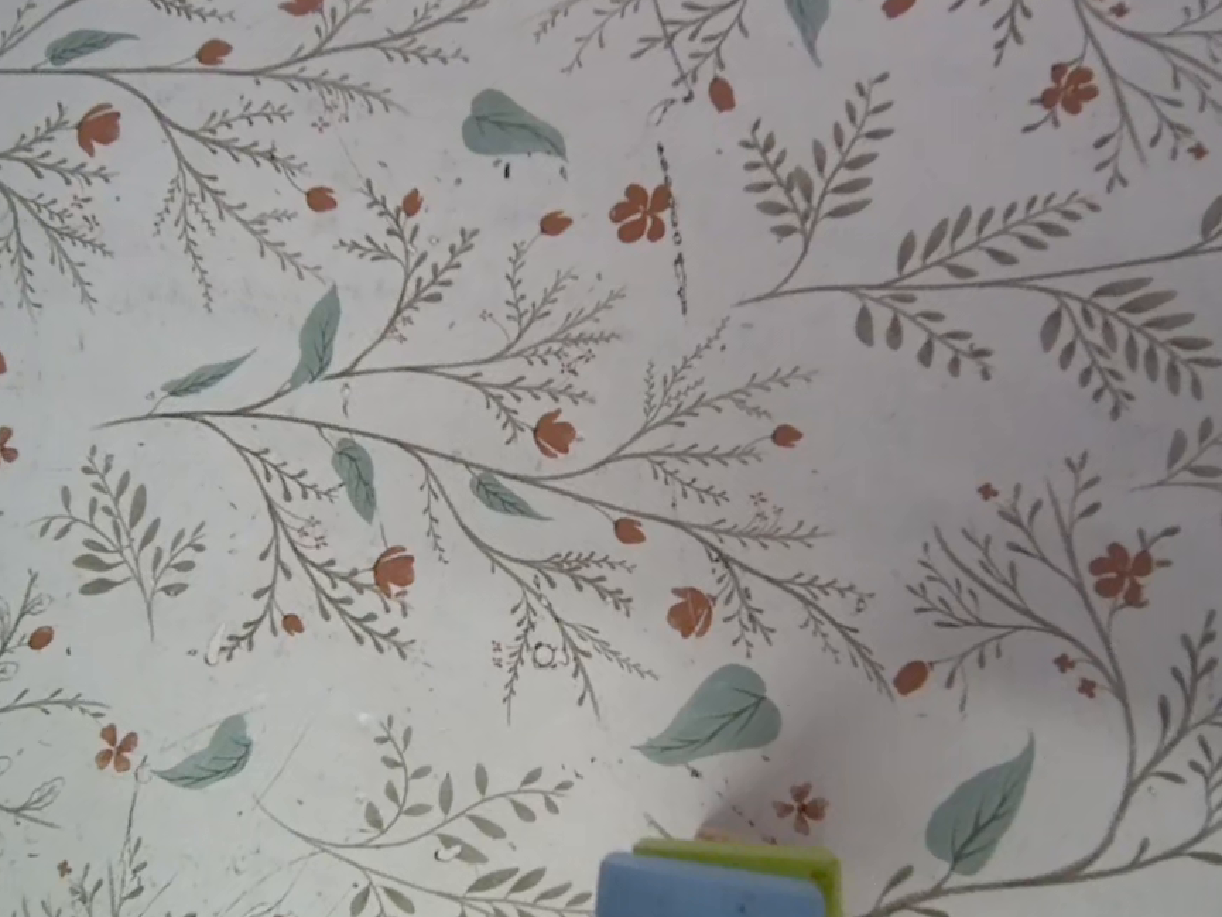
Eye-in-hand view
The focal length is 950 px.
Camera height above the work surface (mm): 232
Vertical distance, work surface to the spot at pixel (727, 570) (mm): 0
